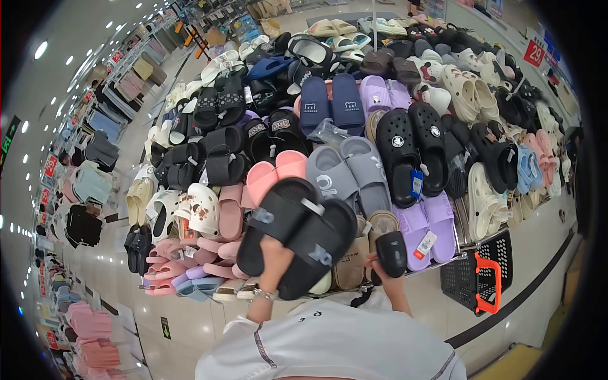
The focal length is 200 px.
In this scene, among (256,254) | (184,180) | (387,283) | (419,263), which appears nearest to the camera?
(387,283)

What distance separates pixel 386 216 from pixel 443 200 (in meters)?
0.210

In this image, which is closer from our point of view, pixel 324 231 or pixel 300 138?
pixel 324 231

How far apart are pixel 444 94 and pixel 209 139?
84.6cm

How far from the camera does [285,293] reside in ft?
1.382

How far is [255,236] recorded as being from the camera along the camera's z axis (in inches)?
16.39

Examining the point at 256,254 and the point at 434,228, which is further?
the point at 434,228

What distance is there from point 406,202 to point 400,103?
0.333m

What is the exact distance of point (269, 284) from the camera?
1.229 ft

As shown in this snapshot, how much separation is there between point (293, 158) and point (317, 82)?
294mm

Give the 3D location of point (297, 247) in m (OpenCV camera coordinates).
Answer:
(0.009, 0.114, 0.382)

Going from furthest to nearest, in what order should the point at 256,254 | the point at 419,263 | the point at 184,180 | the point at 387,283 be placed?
the point at 184,180 > the point at 419,263 > the point at 256,254 > the point at 387,283

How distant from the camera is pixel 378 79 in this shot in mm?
555

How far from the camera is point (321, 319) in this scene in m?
0.243

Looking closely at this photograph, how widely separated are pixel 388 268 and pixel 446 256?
12.44 inches

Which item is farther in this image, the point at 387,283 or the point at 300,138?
the point at 300,138

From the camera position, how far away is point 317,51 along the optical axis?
0.621 metres

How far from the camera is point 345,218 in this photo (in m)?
0.394

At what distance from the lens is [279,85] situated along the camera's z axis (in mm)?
892

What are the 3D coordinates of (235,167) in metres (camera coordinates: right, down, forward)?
(-0.190, -0.080, 0.624)

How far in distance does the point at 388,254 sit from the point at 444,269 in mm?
1101

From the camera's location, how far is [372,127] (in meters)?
0.557

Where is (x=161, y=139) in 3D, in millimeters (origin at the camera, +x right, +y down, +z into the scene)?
(-751, -296, 906)
